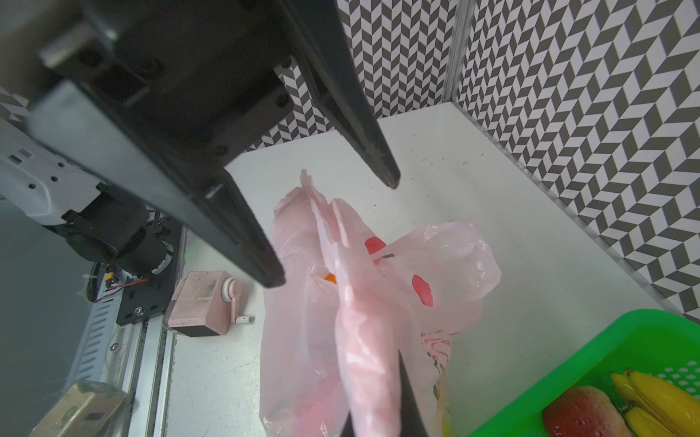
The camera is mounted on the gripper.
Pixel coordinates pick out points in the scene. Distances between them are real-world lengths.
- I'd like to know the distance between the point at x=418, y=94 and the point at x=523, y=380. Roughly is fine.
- 67 centimetres
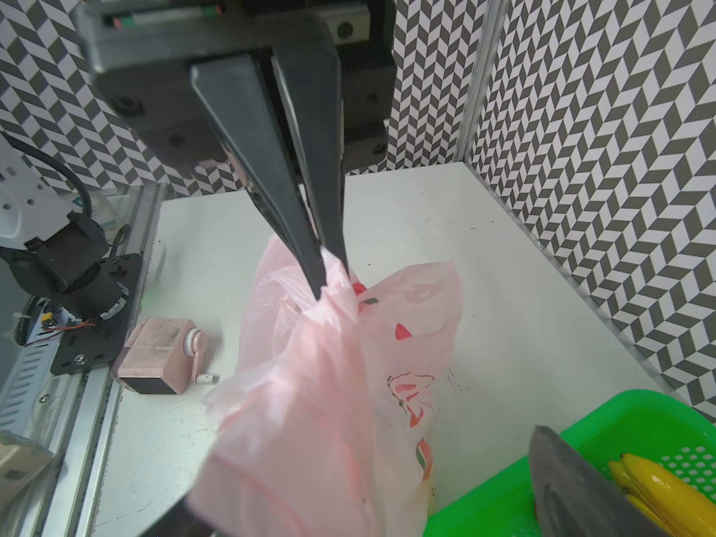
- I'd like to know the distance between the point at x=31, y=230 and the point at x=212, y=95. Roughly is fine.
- 38 centimetres
